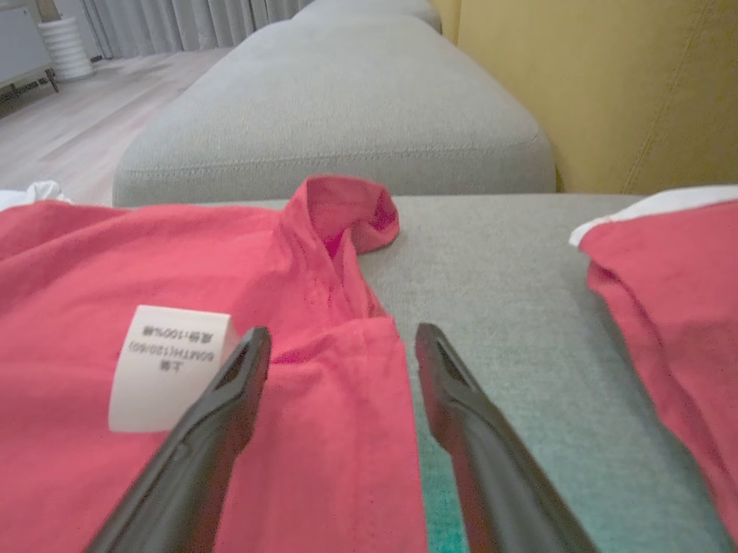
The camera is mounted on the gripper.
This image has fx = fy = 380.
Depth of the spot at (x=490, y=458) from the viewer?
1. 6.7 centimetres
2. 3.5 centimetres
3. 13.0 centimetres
1
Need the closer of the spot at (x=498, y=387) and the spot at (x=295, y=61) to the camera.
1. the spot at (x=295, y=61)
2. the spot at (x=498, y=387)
2
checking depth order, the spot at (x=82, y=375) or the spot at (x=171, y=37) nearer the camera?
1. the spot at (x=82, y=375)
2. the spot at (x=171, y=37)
1
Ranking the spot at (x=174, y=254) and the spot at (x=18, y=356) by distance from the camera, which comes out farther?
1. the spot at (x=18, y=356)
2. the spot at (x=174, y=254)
2
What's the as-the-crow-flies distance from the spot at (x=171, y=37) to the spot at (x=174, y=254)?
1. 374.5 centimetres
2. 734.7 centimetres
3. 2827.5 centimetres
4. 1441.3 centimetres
1
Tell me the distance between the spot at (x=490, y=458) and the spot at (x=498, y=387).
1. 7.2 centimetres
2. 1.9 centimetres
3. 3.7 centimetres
1
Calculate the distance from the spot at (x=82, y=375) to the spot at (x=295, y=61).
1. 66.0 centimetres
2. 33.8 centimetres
1
